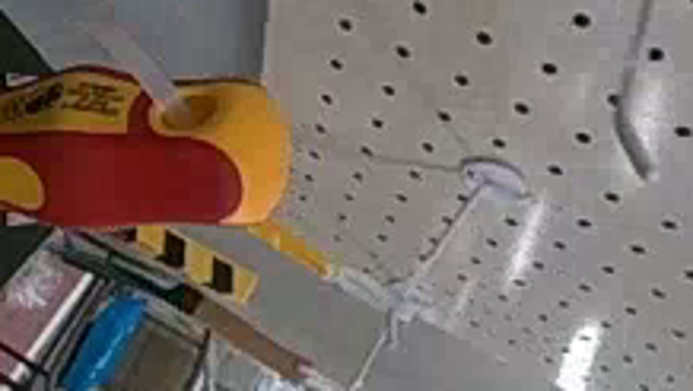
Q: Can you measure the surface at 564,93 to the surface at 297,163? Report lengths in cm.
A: It's about 18.9 centimeters.
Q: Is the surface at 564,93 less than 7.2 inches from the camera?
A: Nope.
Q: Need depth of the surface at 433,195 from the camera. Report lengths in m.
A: It's about 0.390 meters away.
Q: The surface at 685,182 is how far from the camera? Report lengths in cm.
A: 29.6 centimeters from the camera.
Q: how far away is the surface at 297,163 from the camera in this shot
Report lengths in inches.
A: Around 16.9 inches.
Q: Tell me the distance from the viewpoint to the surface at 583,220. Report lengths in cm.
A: Its depth is about 35.2 centimeters.
